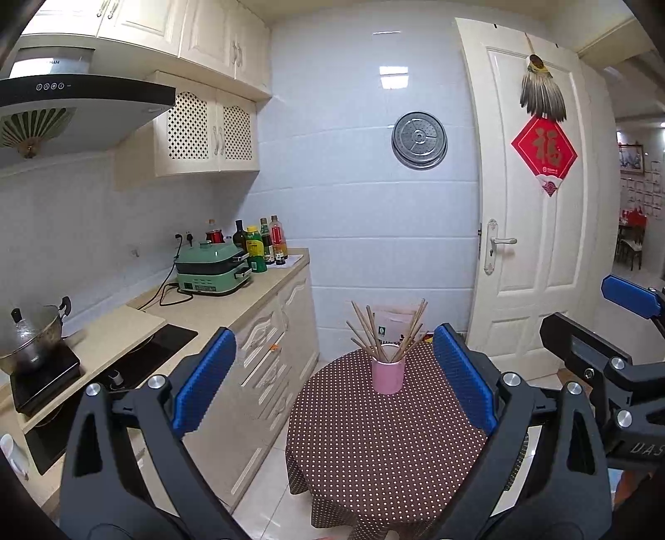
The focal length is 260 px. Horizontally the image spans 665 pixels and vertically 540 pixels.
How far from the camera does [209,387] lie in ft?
0.27

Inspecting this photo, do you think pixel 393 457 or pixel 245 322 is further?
pixel 245 322

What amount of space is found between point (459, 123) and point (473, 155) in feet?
0.59

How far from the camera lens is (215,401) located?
0.67 m

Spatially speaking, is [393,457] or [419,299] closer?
[393,457]

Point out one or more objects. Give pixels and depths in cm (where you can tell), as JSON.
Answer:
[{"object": "steel pot", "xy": [30, 336]}, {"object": "green cooker", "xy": [212, 267], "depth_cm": 96.2}, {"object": "white door", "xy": [536, 232], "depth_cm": 91.3}, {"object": "small round table", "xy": [374, 448], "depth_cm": 40.8}, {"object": "pink cup", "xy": [387, 375], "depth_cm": 53.8}, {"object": "kitchen counter", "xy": [232, 307], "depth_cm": 90.2}]

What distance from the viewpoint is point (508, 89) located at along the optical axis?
744mm

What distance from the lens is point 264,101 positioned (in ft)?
4.14

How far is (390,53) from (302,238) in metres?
1.16

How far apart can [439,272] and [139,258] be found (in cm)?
150.8

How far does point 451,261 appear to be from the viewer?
4.158ft

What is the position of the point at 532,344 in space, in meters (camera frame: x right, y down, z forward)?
(1.133, 0.501, 1.073)

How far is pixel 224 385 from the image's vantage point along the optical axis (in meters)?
0.73

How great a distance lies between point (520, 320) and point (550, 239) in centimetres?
44.6

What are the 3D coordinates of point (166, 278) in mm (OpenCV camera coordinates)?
(-781, 103, 1009)

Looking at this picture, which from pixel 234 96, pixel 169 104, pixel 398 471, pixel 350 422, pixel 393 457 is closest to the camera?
pixel 398 471

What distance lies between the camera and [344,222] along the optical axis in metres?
1.36

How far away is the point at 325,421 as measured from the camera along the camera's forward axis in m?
0.49
